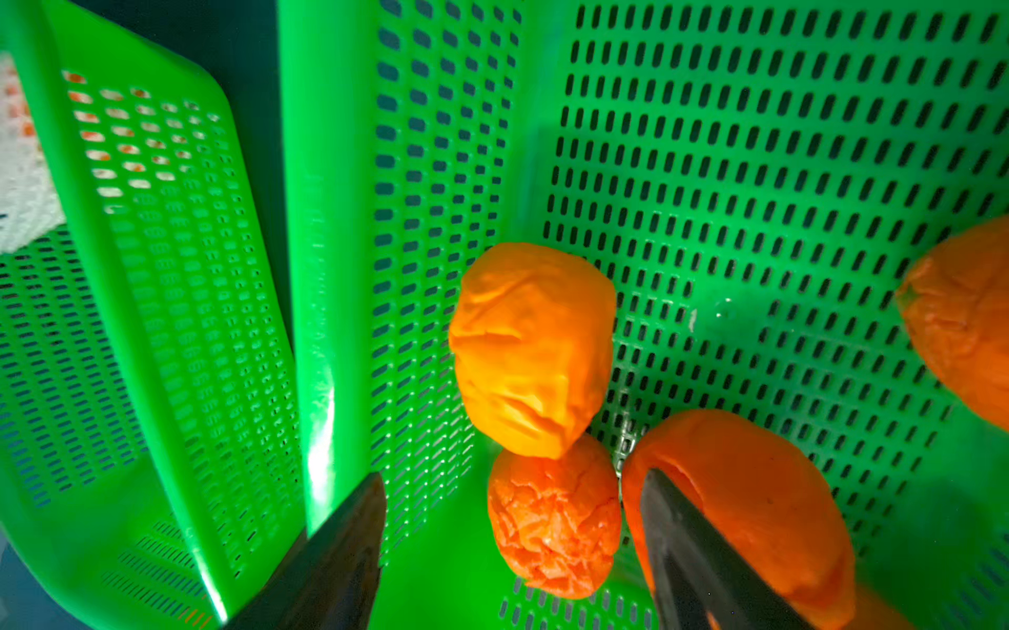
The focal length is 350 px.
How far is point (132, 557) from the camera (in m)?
0.26
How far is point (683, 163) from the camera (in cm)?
14.6
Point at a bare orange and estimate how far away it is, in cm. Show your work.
Location: (555, 518)
Edges: (494, 534), (620, 508)
Span in the image = sqrt((620 - 494)^2 + (534 - 508)^2) = 129 px
Actual span: about 5.5 cm
Depth = focal length * actual span / span in the image = 350 * 5.5 / 129 = 14.9 cm
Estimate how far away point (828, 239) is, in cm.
13.4
